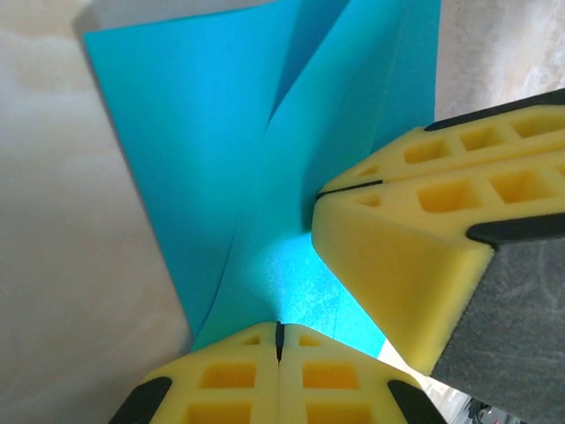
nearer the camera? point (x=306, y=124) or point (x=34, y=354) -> Point (x=34, y=354)
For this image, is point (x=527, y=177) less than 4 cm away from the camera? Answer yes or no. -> No
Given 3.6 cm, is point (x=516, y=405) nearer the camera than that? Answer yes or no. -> No
